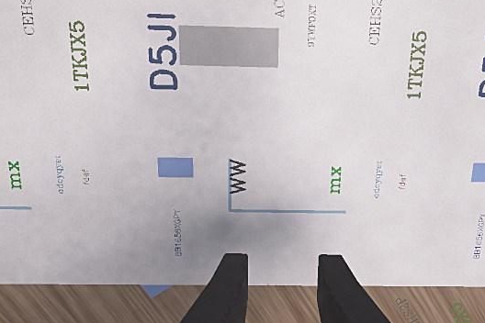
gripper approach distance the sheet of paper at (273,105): 6.6 centimetres.
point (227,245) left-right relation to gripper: Left.
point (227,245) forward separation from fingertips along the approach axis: 6.6 centimetres.
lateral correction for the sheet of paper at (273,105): 0.3 centimetres left.
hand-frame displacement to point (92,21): 8.4 centimetres left, 8.9 centimetres up, 6.4 centimetres forward.
